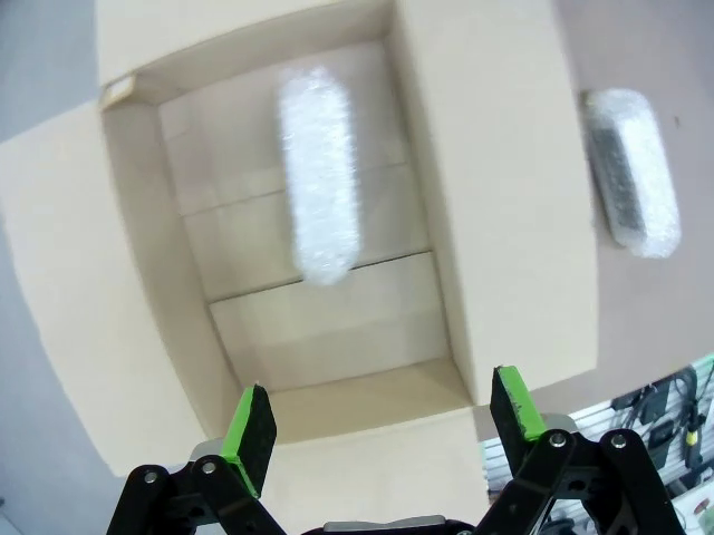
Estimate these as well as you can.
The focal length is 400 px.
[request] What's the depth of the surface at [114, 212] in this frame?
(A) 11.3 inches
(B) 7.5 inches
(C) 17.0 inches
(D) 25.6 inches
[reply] A
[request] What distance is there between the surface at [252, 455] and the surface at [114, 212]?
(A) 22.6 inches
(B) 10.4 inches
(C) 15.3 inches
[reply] B
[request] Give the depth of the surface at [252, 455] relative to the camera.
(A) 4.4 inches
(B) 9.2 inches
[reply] A
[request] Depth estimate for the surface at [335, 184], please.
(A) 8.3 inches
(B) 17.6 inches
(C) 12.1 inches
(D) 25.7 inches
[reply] C
